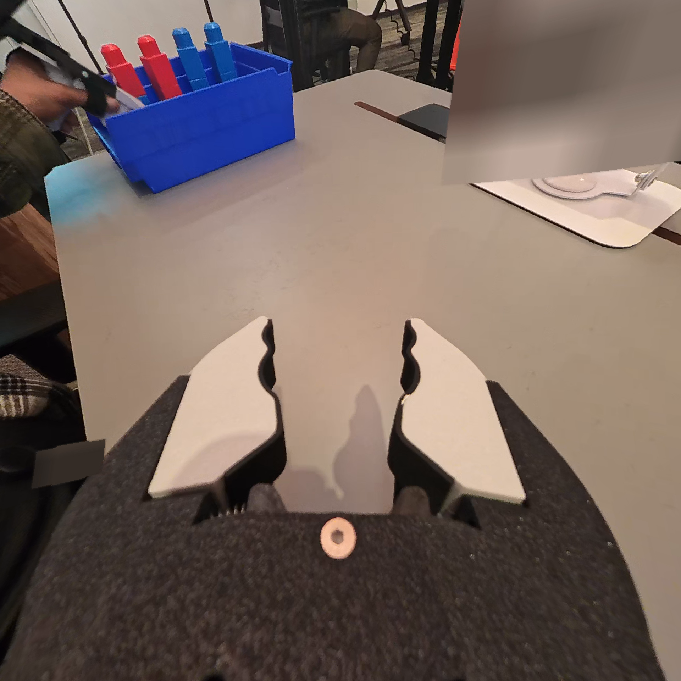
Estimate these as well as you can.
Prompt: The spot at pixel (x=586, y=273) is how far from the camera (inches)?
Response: 11.5 in

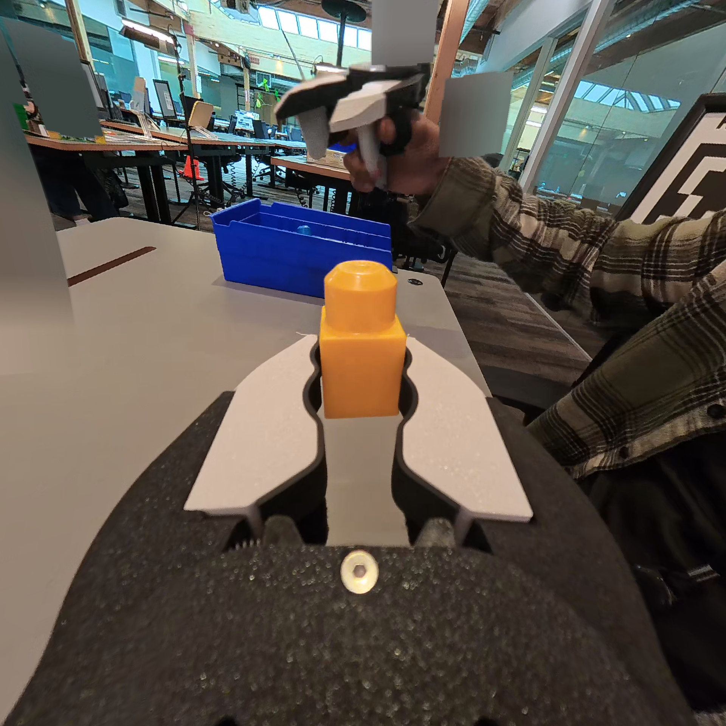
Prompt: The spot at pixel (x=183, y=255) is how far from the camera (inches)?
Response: 22.9 in

